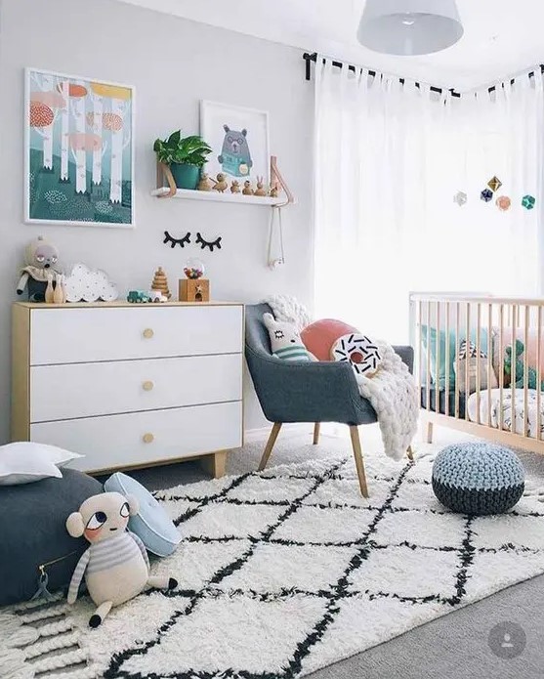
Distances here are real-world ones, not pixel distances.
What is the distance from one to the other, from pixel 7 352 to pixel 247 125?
1662 millimetres

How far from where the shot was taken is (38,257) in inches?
107

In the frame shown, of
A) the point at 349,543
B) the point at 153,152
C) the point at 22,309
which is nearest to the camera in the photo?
the point at 349,543

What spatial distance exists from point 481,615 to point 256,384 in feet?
4.86

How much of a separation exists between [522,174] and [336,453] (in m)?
2.05

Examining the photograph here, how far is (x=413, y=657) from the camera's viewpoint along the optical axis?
147cm

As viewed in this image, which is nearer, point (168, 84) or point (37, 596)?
point (37, 596)

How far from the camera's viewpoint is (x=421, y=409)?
11.4ft

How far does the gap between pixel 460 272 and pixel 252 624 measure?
3.18 metres

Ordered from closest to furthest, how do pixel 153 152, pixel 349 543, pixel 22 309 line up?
pixel 349 543, pixel 22 309, pixel 153 152

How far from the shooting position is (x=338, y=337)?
123 inches

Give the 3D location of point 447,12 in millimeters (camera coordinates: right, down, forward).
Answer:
(572, -1065, 2113)

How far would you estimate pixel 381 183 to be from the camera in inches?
153

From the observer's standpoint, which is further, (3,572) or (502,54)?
(502,54)

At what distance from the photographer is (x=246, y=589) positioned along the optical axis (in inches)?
70.6

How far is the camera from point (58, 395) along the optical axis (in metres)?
2.45

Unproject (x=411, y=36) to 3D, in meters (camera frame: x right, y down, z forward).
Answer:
(0.51, -1.11, 2.38)

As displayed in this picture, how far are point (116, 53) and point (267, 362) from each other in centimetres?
160

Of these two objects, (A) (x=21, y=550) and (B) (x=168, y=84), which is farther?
(B) (x=168, y=84)

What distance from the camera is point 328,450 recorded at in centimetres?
331

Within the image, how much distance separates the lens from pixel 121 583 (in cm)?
171

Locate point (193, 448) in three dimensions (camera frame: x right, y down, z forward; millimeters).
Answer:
(-334, 467, 2773)

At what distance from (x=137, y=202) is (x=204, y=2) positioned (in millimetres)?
1006
